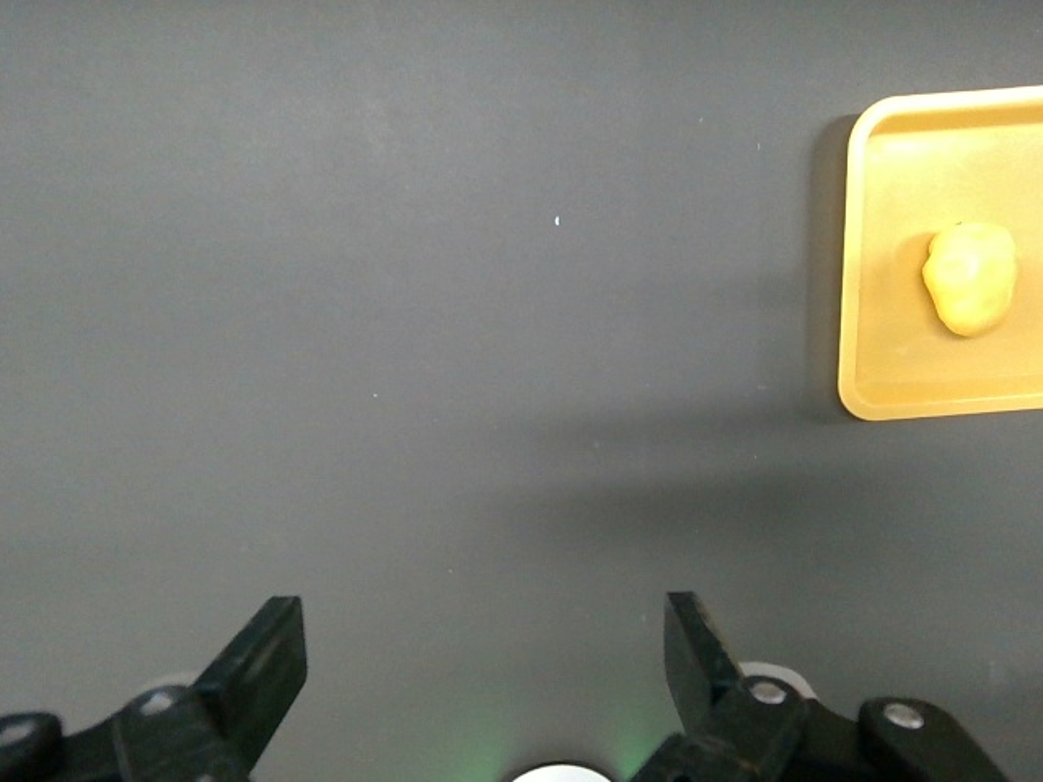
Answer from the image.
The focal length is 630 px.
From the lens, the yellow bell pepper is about 50 centimeters away.
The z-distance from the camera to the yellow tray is 53 centimeters.
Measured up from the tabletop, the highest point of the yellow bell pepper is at 6 centimeters.
